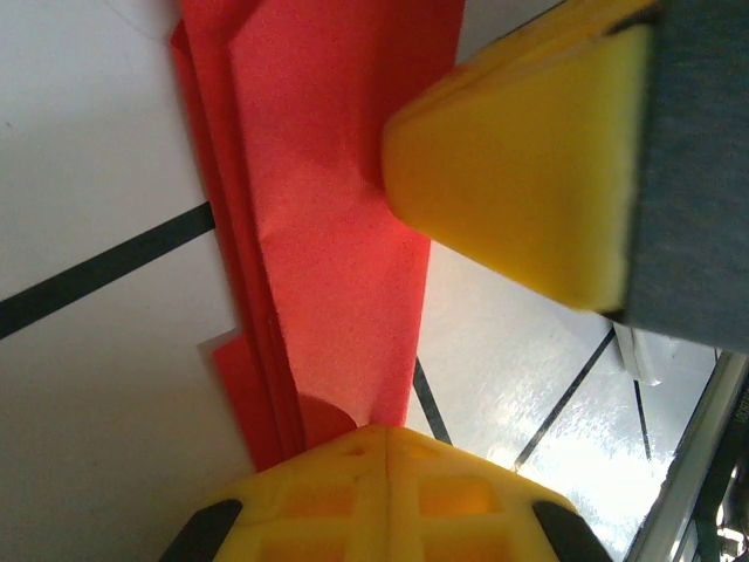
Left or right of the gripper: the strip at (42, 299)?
left

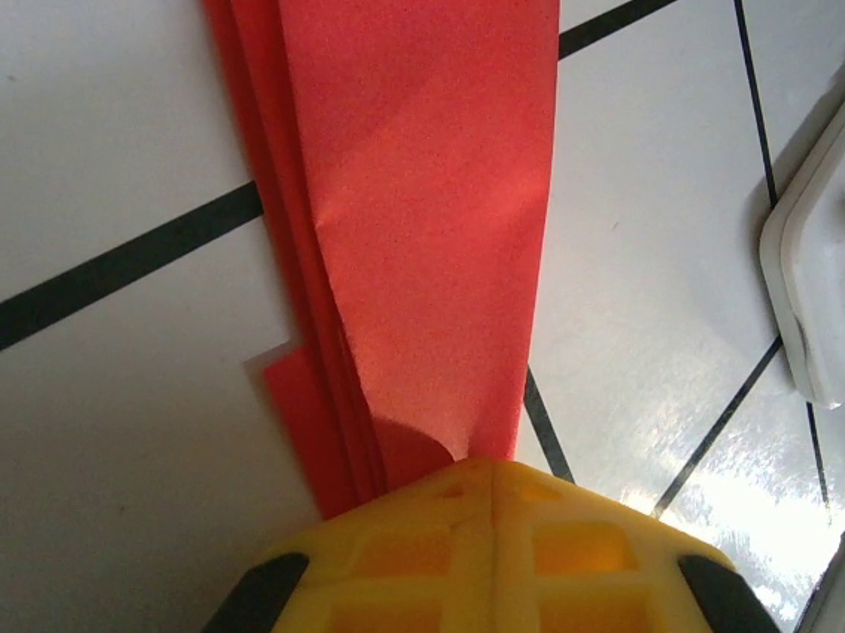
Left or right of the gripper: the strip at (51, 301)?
left

